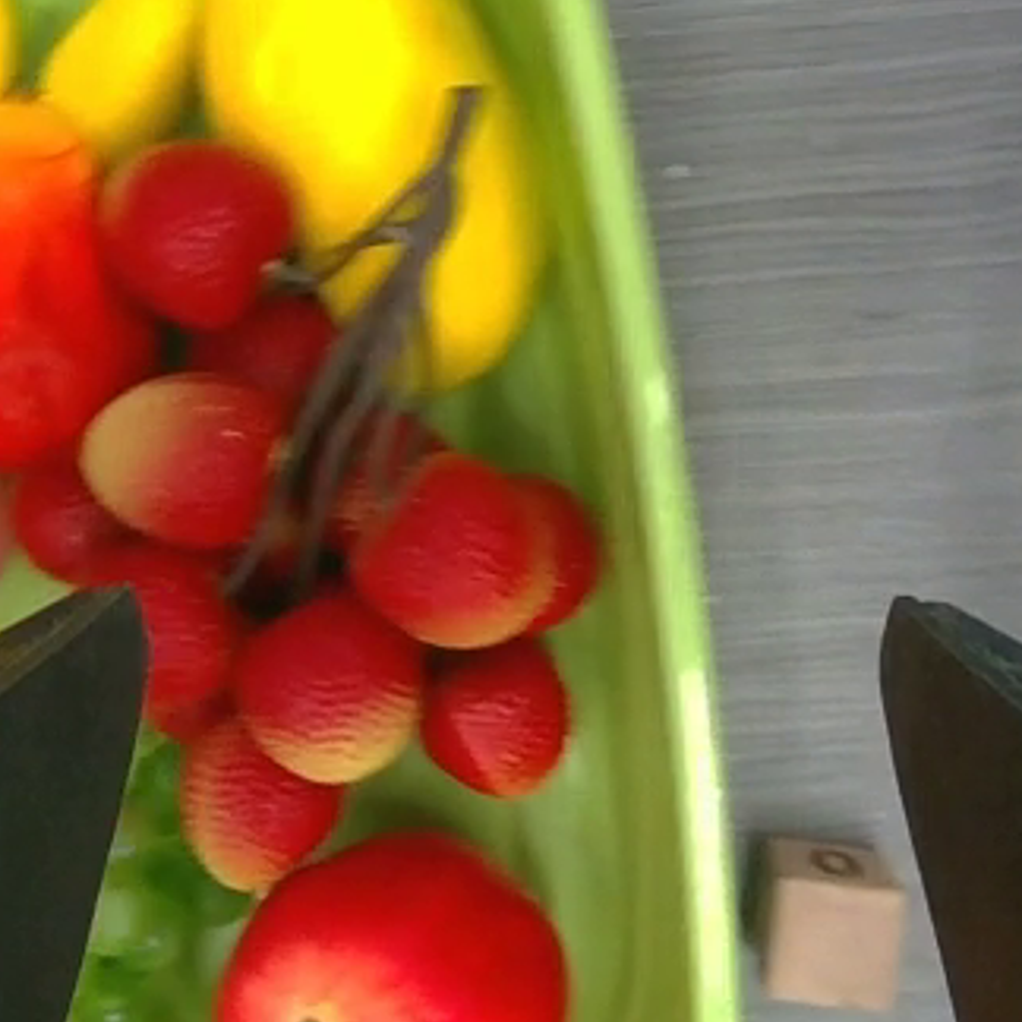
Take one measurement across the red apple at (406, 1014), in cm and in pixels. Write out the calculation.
Real size ≈ 7.5 cm
Edge pixels: (216, 1014), (566, 1014)
Size in the image = 566 - 216 = 350 px
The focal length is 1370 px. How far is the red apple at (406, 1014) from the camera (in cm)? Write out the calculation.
Depth = focal length × real size / size in the image = 1370 × 7.5 / 350 = 29.4 cm
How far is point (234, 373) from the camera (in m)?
0.292
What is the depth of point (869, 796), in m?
0.347
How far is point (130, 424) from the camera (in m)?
0.275
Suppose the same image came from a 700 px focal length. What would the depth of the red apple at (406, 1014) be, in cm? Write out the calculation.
Depth = focal length × real size / size in the image = 700 × 7.5 / 350 = 15.0 cm
